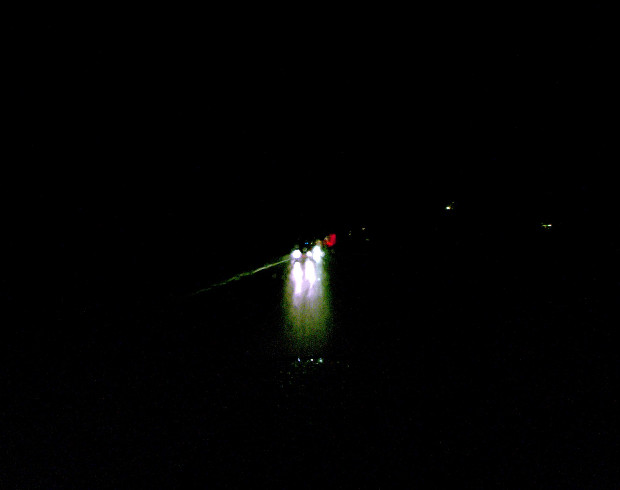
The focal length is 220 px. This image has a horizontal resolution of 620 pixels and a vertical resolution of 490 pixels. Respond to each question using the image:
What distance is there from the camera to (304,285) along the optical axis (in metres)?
9.42

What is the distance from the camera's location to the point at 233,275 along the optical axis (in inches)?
531

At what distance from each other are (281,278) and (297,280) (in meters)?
1.38

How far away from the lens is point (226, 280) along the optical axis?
1158cm

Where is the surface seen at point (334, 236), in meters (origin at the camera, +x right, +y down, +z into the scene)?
(8.38, -4.13, 79.86)

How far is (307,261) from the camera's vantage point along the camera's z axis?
2281cm

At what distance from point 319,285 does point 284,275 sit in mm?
4494

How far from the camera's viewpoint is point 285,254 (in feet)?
114

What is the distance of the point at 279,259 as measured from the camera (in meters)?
26.7

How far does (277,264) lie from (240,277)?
8.55 m

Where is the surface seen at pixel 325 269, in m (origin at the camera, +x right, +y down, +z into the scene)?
(0.99, 1.52, 14.90)

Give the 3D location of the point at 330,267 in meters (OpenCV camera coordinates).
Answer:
(1.43, 1.48, 16.36)

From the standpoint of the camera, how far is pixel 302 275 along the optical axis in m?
12.7

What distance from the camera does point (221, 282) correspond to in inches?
424

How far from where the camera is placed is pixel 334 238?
3145 inches
